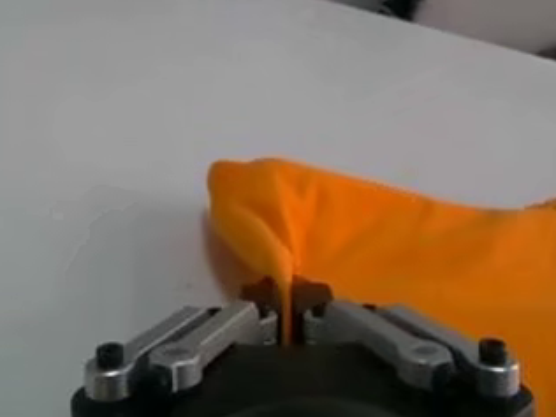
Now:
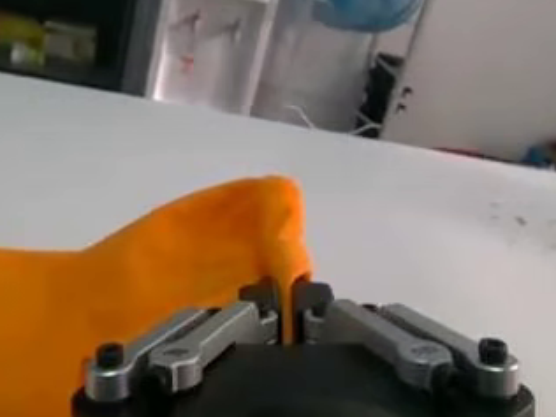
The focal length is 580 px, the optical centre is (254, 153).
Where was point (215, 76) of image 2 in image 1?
out of view
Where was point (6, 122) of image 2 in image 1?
[218, 14]
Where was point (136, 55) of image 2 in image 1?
out of view
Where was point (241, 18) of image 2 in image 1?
out of view
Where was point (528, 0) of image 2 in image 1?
out of view
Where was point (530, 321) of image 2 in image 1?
out of view
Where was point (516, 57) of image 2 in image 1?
out of view
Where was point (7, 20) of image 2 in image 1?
out of view
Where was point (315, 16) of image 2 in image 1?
out of view
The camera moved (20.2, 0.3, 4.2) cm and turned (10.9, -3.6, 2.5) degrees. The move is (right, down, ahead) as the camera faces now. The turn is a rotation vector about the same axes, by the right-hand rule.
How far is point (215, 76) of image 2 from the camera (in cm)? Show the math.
Same point in image 1: out of view, so can't triangulate
Estimated depth ≈ 159.3 cm
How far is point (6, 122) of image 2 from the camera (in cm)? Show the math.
Same point in image 1: (218, 14)
Lens distortion: small
Corrected for the turn = (218, 14) rotated by (-10.9, 3.6, -2.5) degrees = (252, 128)
Shift in x = 252 - 6 = 246 px
Pixels from centre = 252 - 254 = -2 px
Depth = (focal length × move right - pixels from centre × move ahead) / shift = (580 × 20.2 - (-2) × 4.2) / 246 = (11716 - (-8.4)) / 246 = 11724.4 / 246 = 47.7 cm
